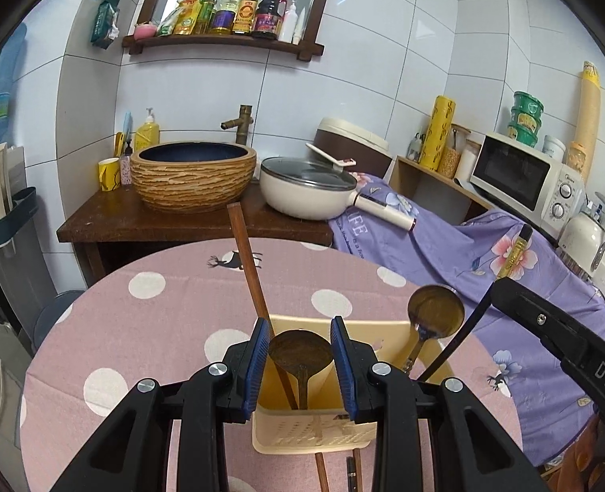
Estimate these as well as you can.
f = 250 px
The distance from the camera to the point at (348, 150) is 77.3 cm.
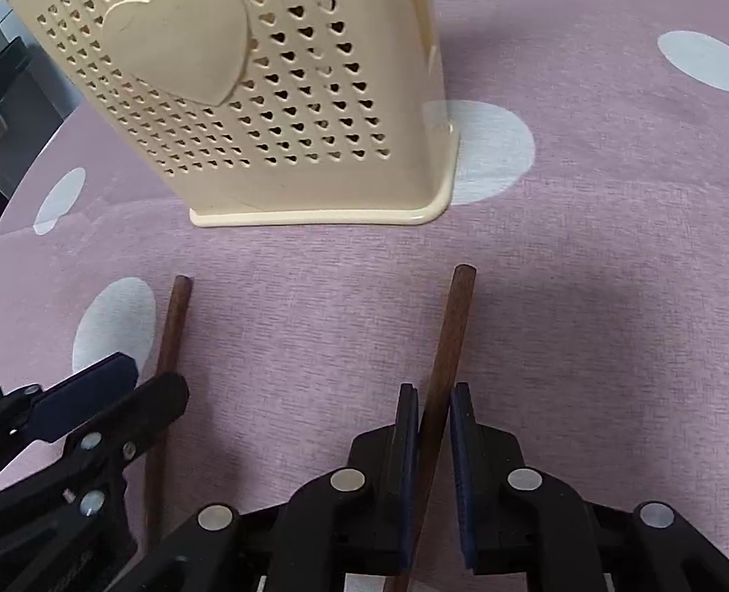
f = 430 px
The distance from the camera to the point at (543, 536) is 6.0 cm.
